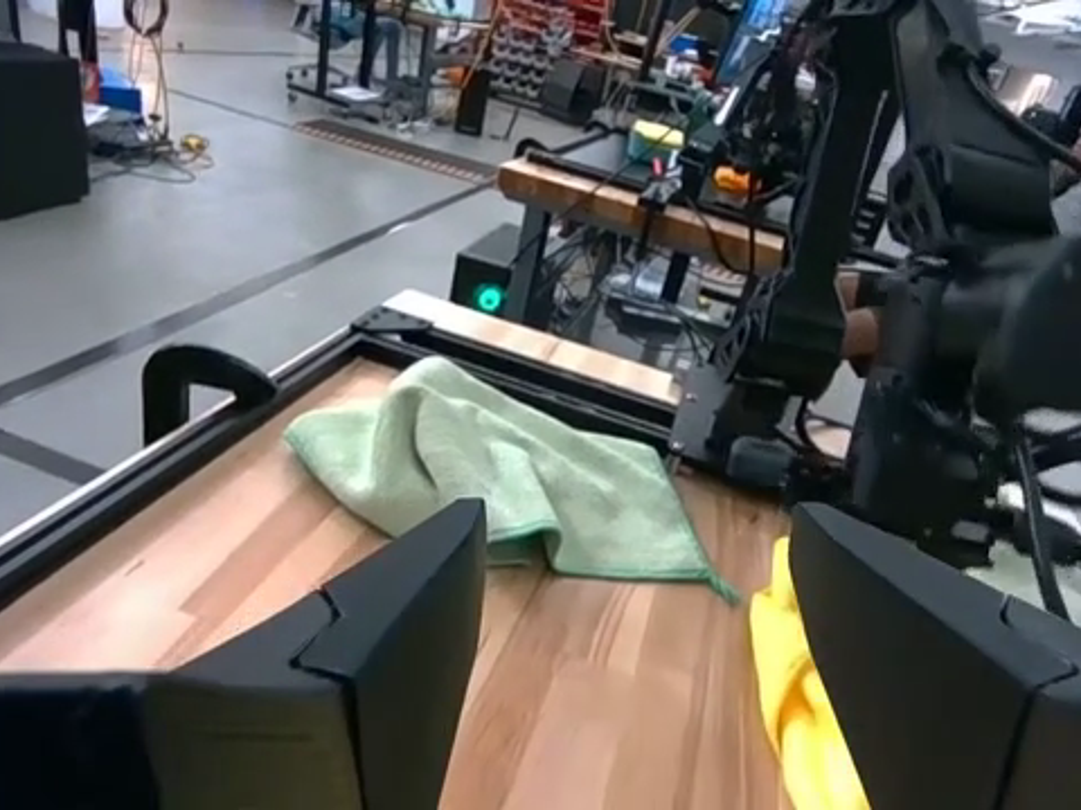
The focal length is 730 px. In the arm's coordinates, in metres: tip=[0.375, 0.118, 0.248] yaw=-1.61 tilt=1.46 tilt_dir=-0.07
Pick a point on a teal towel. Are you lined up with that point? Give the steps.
Teal towel: at (417, 448)
Spot straight below the gripper: below the picture
Gap right in the picture ≈ -0.083 m
Gap up in the picture ≈ 0.340 m
Picture right, in the arm's axes = (cos(yaw), sin(yaw)) = (cos(-1.61), sin(-1.61)) = (-0.039, -0.999)
Picture up, in the arm's axes = (-sin(yaw), cos(yaw)) = (0.999, -0.039)
Move = gap right × picture right + gap up × picture up = -0.083 × (-0.039, -0.999) + 0.340 × (0.999, -0.039) = (0.343, 0.070) m
Target = tip + move = (0.375, 0.118) + (0.343, 0.070) = (0.718, 0.188) m
Distance to move = √(0.343² + 0.070²) = 0.350 m
Lined up (within 0.02 m)? 0.350 ≥ 0.02, so no
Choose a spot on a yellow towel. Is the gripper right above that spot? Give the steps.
Yellow towel: at (802, 730)
Spot straight below the gripper: below the picture
Gap right in the picture ≈ 0.163 m
Gap up in the picture ≈ 0.188 m
Picture right, in the arm's axes = (cos(yaw), sin(yaw)) = (cos(-1.61), sin(-1.61)) = (-0.039, -0.999)
Picture up, in the arm's axes = (-sin(yaw), cos(yaw)) = (0.999, -0.039)
Move = gap right × picture right + gap up × picture up = 0.163 × (-0.039, -0.999) + 0.188 × (0.999, -0.039) = (0.181, -0.170) m
Target = tip + move = (0.375, 0.118) + (0.181, -0.170) = (0.556, -0.052) m
Distance to move = √(0.181² + (-0.170)²) = 0.248 m
Lined up (within 0.02 m)? 0.248 ≥ 0.02, so no
